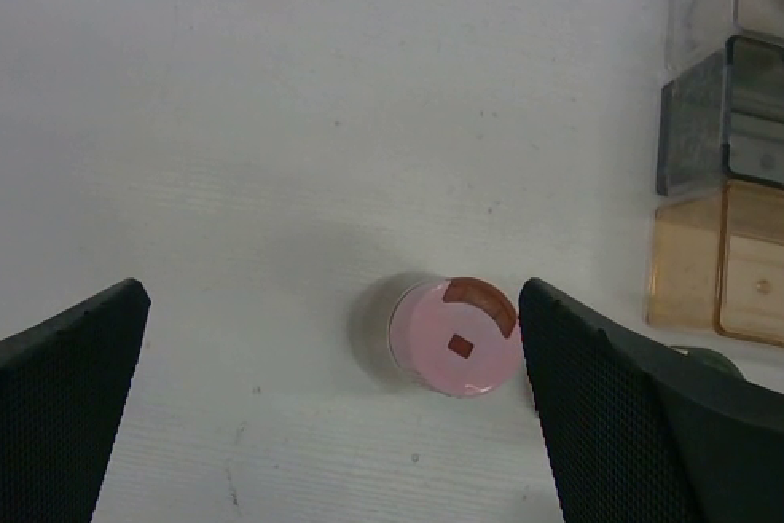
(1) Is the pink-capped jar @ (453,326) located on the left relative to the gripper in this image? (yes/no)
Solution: no
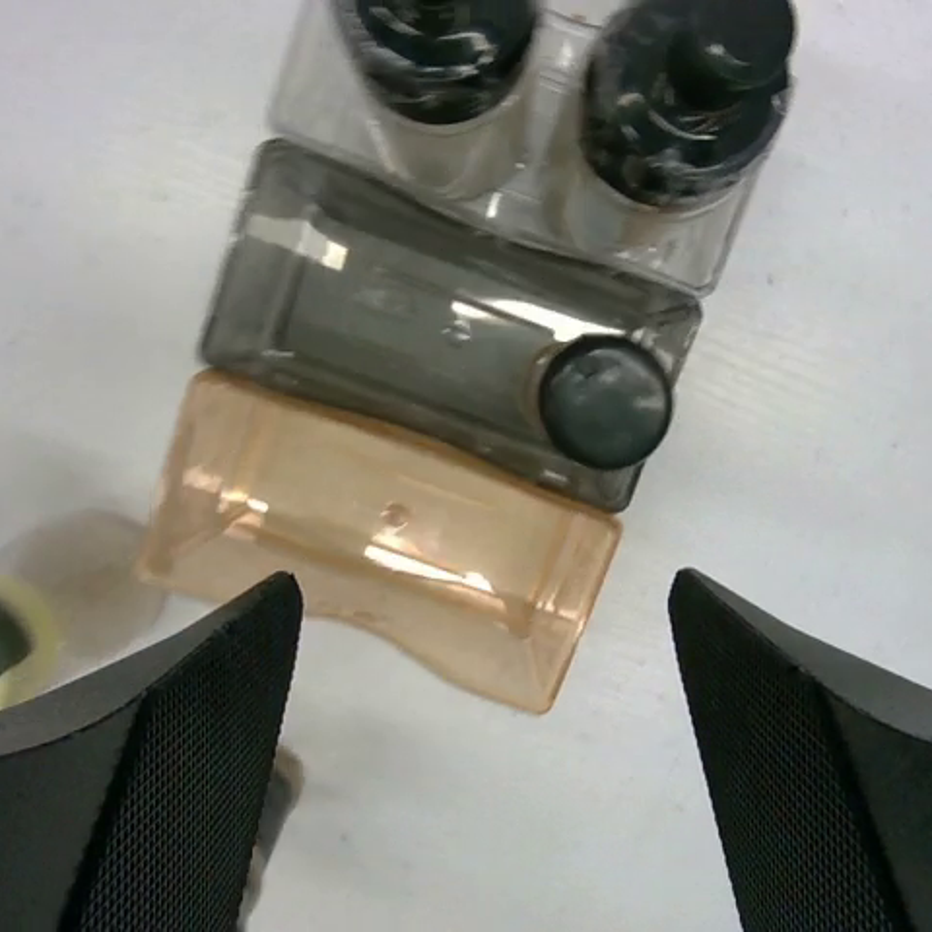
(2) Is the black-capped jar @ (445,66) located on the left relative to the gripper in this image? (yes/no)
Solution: yes
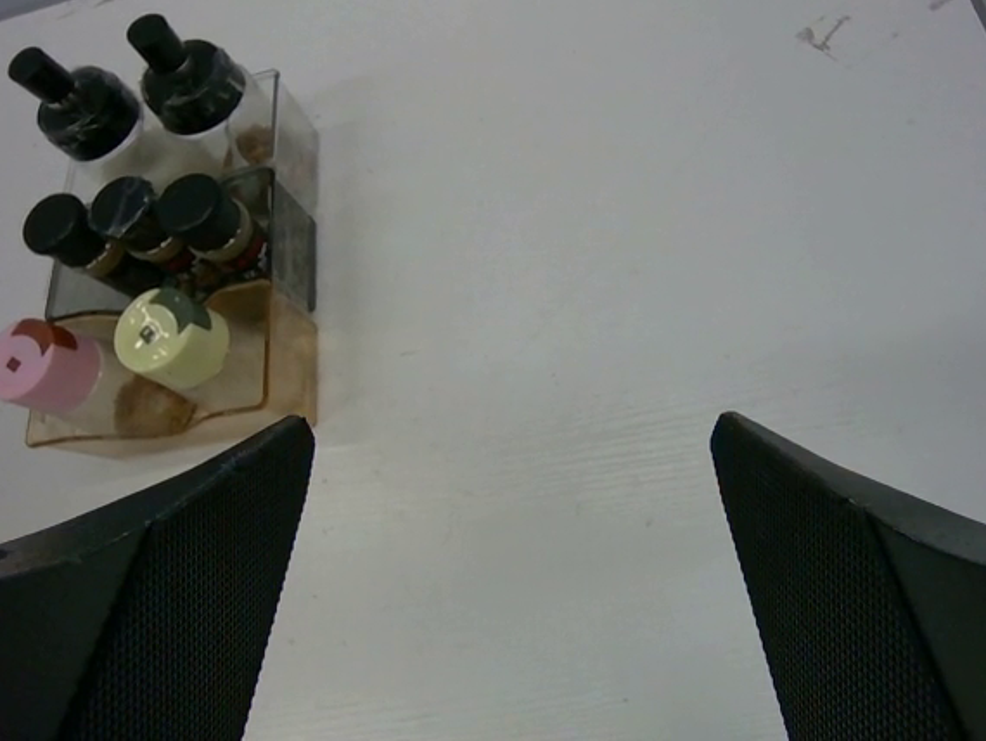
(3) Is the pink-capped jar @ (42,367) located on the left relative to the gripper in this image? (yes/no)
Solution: yes
